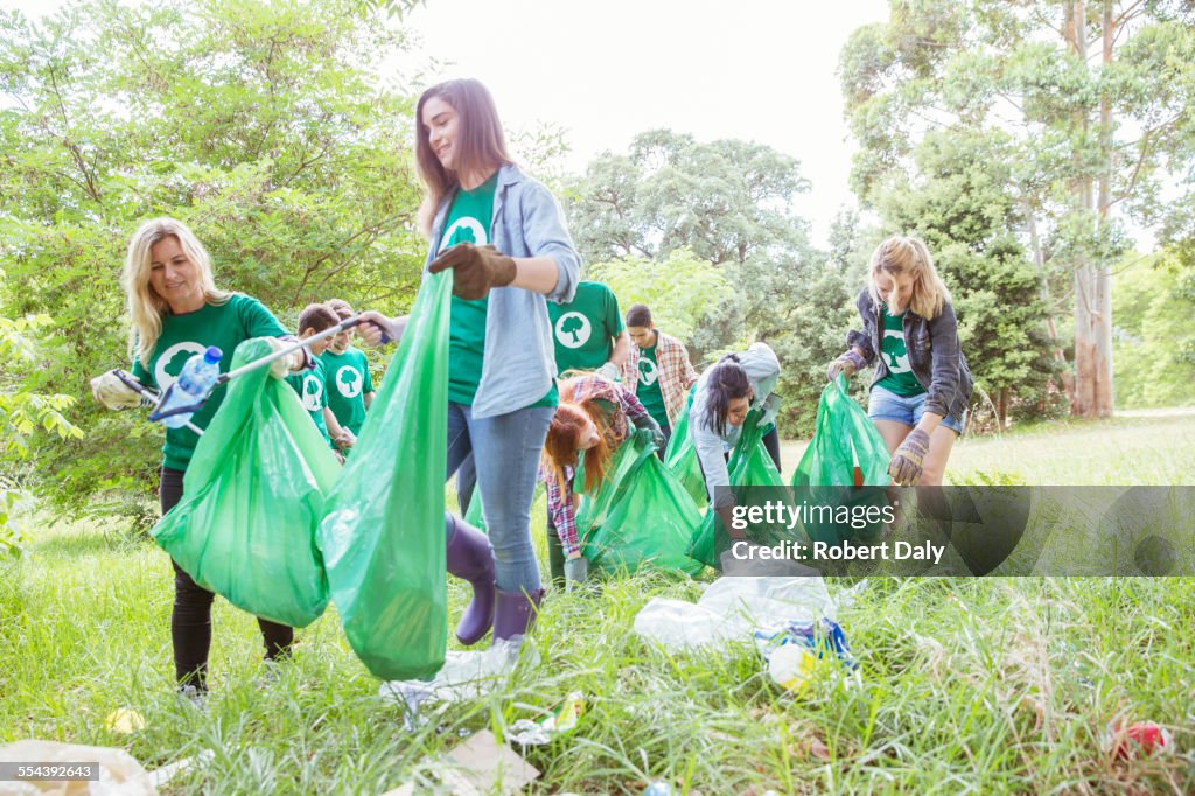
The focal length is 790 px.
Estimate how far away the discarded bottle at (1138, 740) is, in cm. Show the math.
Edge pixels: (1110, 747), (1173, 738)
Physical size: about 11.1 cm
Apparent size = sqrt((1173 - 1110)^2 + (747 - 738)^2) = 64 px
Depth = focal length * physical size / apparent size = 790 * 11.1 / 64 = 137.0 cm
